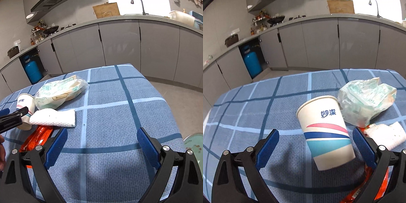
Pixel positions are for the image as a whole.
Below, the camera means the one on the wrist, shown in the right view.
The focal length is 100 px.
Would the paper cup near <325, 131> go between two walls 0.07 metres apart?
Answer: Yep
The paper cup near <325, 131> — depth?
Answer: About 10.6 centimetres
